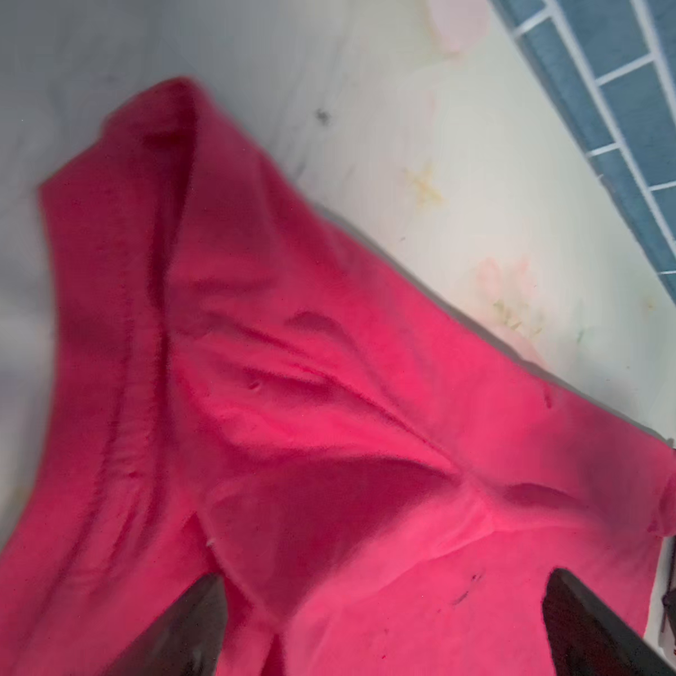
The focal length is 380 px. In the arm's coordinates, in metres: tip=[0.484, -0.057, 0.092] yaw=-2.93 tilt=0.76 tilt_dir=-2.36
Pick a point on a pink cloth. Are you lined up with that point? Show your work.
Pink cloth: at (292, 437)
Spot straight below the gripper: (280, 508)
Offset right in the picture ≈ 0.010 m
Offset up in the picture ≈ 0.021 m
Picture right, in the arm's axes = (cos(yaw), sin(yaw)) = (cos(-2.93), sin(-2.93)) = (-0.978, -0.210)
Picture up, in the arm's axes = (-sin(yaw), cos(yaw)) = (0.210, -0.978)
Move = offset right · picture right + offset up · picture up = 0.010 · (-0.978, -0.210) + 0.021 · (0.210, -0.978) = (-0.005, -0.023) m
Target = tip + move = (0.484, -0.057) + (-0.005, -0.023) = (0.479, -0.080) m
Length of the move = √((-0.005)² + (-0.023)²) = 0.024 m
Lined up (within 0.02 m)? 0.024 ≥ 0.02, so no
